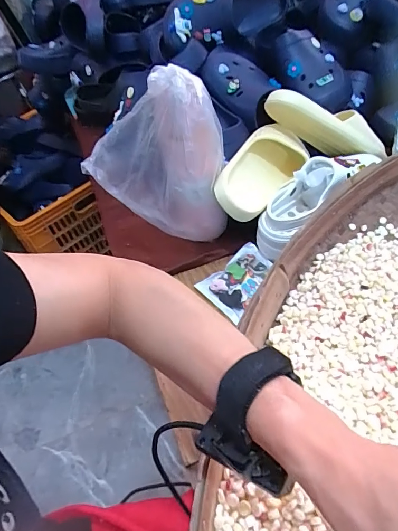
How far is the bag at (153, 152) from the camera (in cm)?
53.5
